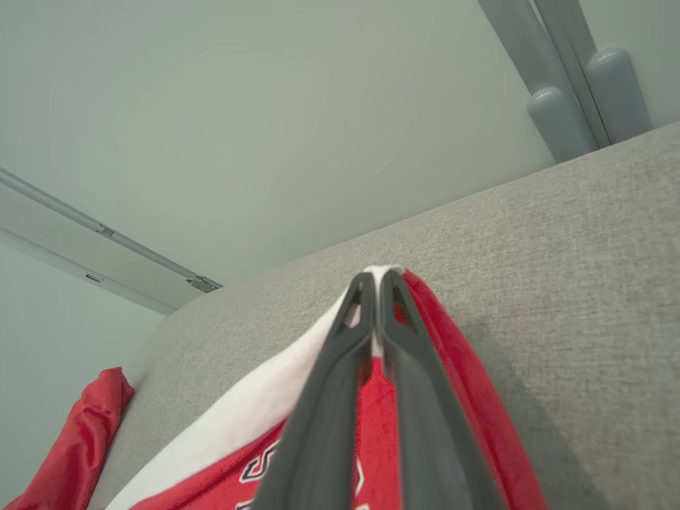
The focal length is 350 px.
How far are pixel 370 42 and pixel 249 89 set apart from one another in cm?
17.2

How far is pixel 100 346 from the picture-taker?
2.857 ft

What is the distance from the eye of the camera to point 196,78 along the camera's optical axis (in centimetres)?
45.6

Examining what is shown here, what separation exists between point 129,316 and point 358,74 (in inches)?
33.42

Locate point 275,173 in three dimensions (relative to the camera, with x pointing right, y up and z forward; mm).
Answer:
(-103, 131, 573)

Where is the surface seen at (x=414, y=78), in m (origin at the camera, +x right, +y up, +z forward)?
(0.083, 0.194, 0.378)

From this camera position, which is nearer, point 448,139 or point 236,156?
point 448,139

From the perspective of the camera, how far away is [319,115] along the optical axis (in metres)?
0.452

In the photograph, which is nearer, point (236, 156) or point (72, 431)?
point (72, 431)

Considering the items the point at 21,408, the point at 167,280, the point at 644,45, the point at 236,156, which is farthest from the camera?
the point at 167,280

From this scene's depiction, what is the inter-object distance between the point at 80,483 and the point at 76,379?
63.9cm

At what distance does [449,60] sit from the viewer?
13.79 inches

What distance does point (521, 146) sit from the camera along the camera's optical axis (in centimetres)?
40.7

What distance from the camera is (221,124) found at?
1.680ft

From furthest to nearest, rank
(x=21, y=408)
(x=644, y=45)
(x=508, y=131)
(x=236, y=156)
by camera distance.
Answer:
(x=21, y=408), (x=236, y=156), (x=508, y=131), (x=644, y=45)

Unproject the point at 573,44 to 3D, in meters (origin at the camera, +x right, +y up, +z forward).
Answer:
(0.220, 0.199, 0.307)

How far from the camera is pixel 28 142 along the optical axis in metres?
0.672

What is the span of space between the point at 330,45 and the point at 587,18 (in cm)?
24.6

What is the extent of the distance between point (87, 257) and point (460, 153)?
2.967 feet

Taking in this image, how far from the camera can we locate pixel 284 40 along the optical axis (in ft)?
1.254

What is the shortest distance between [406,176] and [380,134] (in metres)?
0.077

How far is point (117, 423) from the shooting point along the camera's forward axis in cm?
35.7

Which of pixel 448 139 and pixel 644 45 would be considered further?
pixel 448 139
